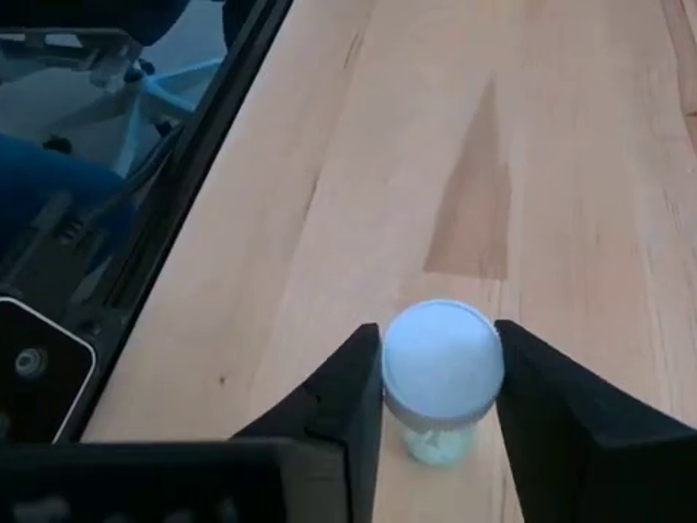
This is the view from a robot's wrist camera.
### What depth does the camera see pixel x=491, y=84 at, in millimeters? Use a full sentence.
The camera sees pixel x=491, y=84 at a depth of 228mm.

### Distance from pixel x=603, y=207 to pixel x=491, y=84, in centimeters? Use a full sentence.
distance from pixel x=491, y=84 to pixel x=603, y=207 is roughly 8.7cm

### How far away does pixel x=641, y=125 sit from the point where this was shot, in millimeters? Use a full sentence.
The distance from the camera to pixel x=641, y=125 is 202mm.

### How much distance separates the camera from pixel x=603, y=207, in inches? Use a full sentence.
Pixel x=603, y=207 is at a depth of 7.1in.

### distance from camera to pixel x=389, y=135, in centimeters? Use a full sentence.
The range from the camera to pixel x=389, y=135 is 21.7cm.

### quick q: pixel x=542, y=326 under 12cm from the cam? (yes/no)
no

